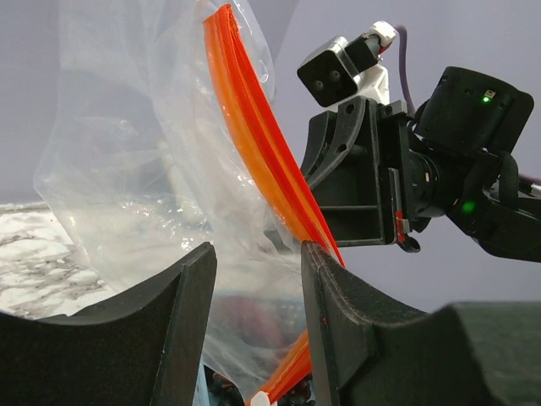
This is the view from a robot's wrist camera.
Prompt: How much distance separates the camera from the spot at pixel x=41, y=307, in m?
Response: 0.433 m

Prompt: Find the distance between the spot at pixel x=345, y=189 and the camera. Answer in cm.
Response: 22.0 cm

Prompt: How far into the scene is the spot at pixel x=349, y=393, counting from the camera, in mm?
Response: 70 mm

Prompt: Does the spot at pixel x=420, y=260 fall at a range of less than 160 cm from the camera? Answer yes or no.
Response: yes

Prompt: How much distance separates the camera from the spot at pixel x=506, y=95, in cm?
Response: 25.0 cm

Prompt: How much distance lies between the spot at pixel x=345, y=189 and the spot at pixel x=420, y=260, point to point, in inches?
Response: 23.7 in

